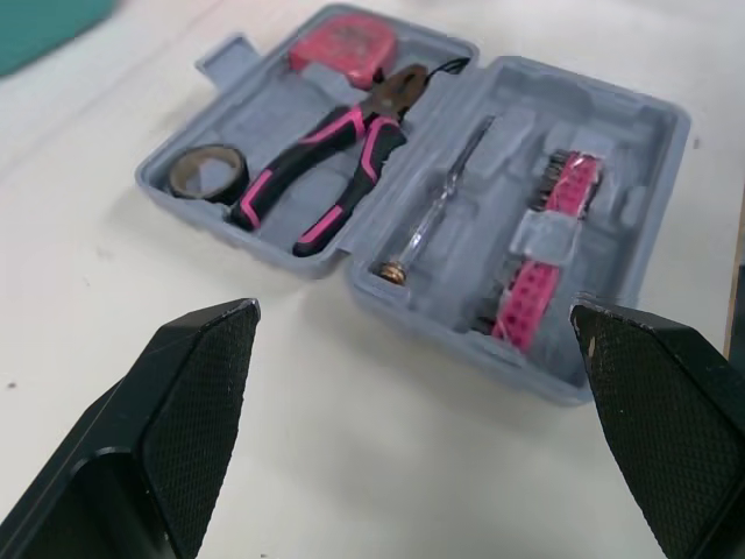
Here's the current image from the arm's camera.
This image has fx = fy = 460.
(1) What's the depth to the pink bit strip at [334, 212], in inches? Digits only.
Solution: 8.9
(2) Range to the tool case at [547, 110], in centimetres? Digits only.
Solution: 27.7
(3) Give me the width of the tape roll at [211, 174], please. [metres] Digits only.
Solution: 0.043
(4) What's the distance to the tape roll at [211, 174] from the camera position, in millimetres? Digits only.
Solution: 250
